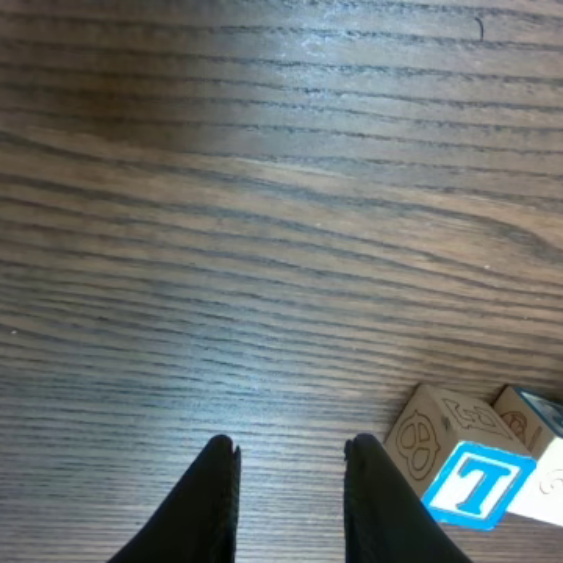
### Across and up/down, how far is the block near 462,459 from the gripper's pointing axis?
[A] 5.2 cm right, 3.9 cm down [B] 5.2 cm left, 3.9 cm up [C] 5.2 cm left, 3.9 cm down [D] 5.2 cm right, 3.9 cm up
[A] 5.2 cm right, 3.9 cm down

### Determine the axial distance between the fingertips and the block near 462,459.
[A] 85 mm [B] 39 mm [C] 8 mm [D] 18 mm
[B] 39 mm

